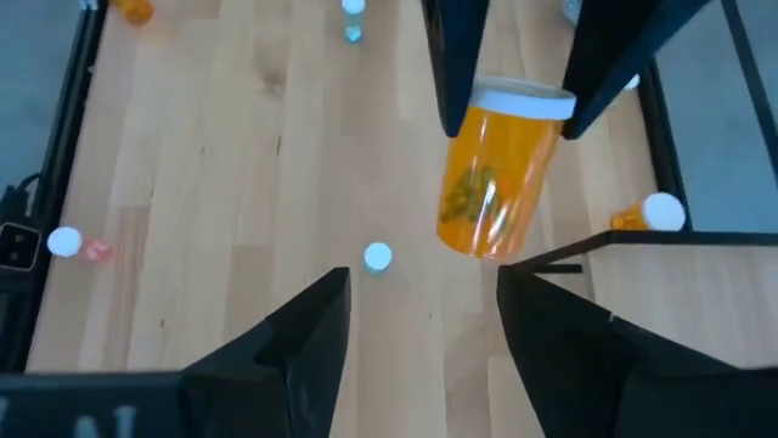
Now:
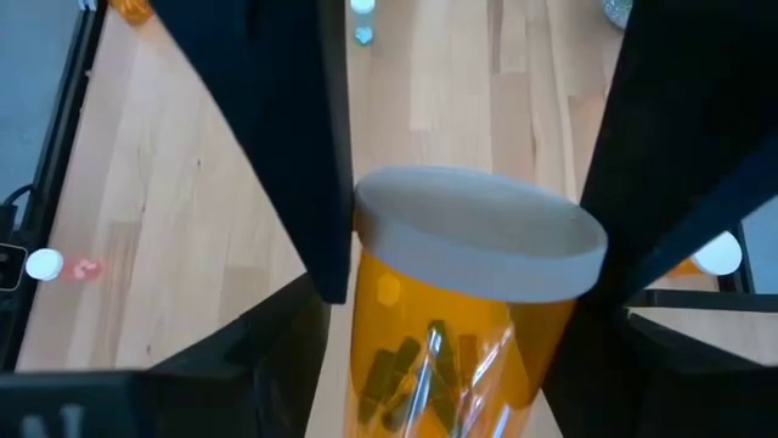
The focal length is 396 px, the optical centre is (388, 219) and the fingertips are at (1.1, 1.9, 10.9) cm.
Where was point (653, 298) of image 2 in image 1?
[610, 237]
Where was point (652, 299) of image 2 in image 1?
[610, 238]
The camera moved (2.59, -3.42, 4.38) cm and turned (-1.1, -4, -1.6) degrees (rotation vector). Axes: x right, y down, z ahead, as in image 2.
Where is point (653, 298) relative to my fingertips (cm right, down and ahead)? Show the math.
In image 1: (610, 237)
Lens distortion: small
Corrected for the turn = (610, 237) rotated by (1.1, 4, 1.6) degrees = (647, 237)
Parallax in y = 237 - 298 = -61 px
Pixels from centre = 237 - 219 = 18 px
Depth = (focal length * move down - pixels from centre * move ahead) / parallax = (396 * (-3.42) - 18 * 4.38) / (-61) = (-1354.32 - 78.84) / (-61) = -1433.16 / (-61) = 23.5 cm
Right of the camera ~ 16.0 cm
Down from the camera ~ 4.8 cm
From the fingertips = (right, down, depth) - fingertips = (16.0, 4.8, 23.5) - (1.1, 1.9, 10.9) = (14.9, 2.9, 12.6) cm
Would the fingertips close on that exact spot? no
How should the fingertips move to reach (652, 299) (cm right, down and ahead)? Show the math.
In image 1: (610, 238)
Lens distortion: small
Corrected for the turn = (610, 238) rotated by (1.1, 4, 1.6) degrees = (647, 238)
Parallax in y = 238 - 299 = -61 px
Pixels from centre = 238 - 219 = 19 px
Depth = (focal length * move down - pixels from centre * move ahead) / parallax = (396 * (-3.42) - 19 * 4.38) / (-61) = (-1354.32 - 83.22) / (-61) = -1437.54 / (-61) = 23.6 cm
Right of the camera ~ 15.9 cm
Down from the camera ~ 4.8 cm
From the fingertips = (right, down, depth) - fingertips = (15.9, 4.8, 23.6) - (1.1, 1.9, 10.9) = (14.8, 2.9, 12.7) cm
Would the fingertips close on that exact spot? no
